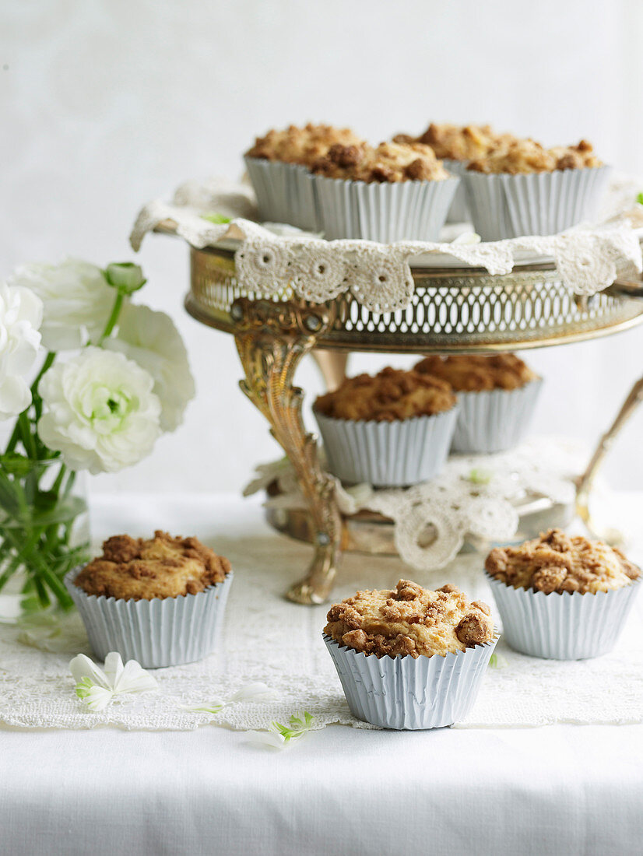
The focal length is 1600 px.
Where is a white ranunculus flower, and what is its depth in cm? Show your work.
Pixel: (100, 412)
Endpoints: (58, 364), (140, 458)
Size in pixels = √((140 − 58)² + (458 − 364)²) = 125 px
Actual size ≈ 5.7 cm
Depth = focal length × actual size / size in pixels = 1600 × 5.7 / 125 = 73.0 cm
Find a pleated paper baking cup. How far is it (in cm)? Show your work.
Pixel: (411, 685)
Endpoints: (342, 685), (479, 686)
Size in pixels = √((479 − 342)² + (686 − 685)²) = 137 px
Actual size ≈ 5.7 cm
Depth = focal length × actual size / size in pixels = 1600 × 5.7 / 137 = 66.6 cm
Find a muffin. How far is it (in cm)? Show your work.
Pixel: (409, 653)
Endpoints: (328, 651), (490, 655)
Size in pixels = √((490 − 328)² + (655 − 651)²) = 162 px
Actual size ≈ 6.6 cm
Depth = focal length × actual size / size in pixels = 1600 × 6.6 / 162 = 65.2 cm
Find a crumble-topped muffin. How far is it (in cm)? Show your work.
Pixel: (409, 621)
Endpoints: (328, 621), (491, 621)
Size in pixels = 491 − 328 = 163 px
Actual size ≈ 6.7 cm
Depth = focal length × actual size / size in pixels = 1600 × 6.7 / 163 = 65.8 cm
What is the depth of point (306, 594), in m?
0.808
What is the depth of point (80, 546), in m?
0.785
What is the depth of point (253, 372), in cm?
78.0
